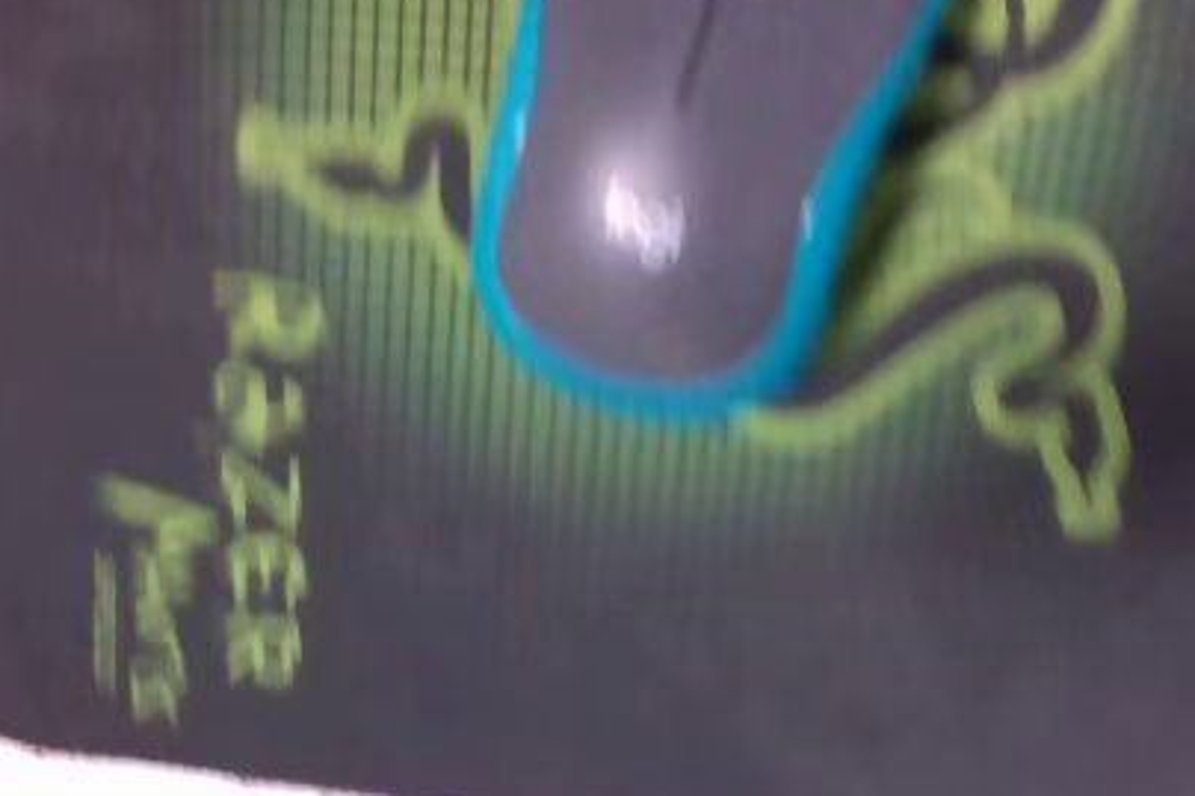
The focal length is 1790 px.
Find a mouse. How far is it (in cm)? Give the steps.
Position in the image: (723, 39)
Edges: (501, 92), (873, 166)
Apparent size = √((873 − 501)² + (166 − 92)²) = 379 px
Physical size ≈ 5.4 cm
Depth = focal length × physical size / apparent size = 1790 × 5.4 / 379 = 25.5 cm
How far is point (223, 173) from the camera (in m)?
0.292
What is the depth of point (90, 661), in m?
0.323
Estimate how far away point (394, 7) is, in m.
0.280
